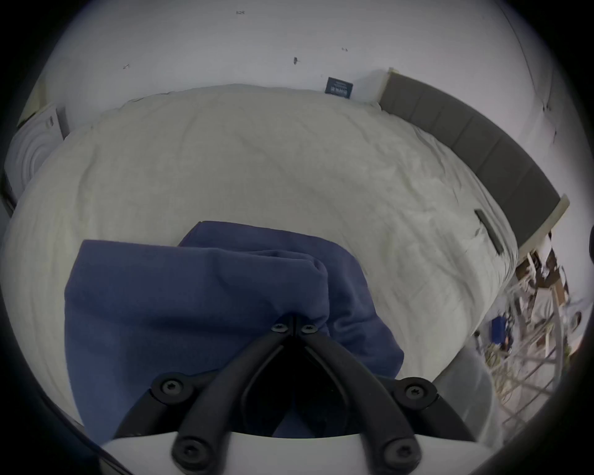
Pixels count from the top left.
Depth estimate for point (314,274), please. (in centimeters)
10.6 cm

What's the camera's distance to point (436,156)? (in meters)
0.457 m

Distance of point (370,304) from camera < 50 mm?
no

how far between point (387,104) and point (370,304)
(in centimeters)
118.6 cm

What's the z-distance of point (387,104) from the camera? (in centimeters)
77.4 cm

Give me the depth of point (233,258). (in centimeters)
10.0 cm

